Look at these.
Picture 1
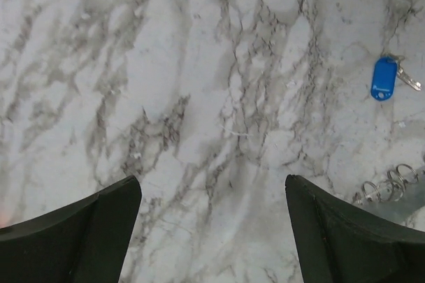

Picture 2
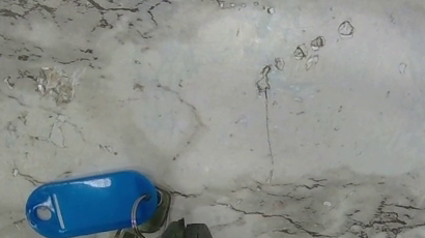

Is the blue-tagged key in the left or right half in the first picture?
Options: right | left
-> right
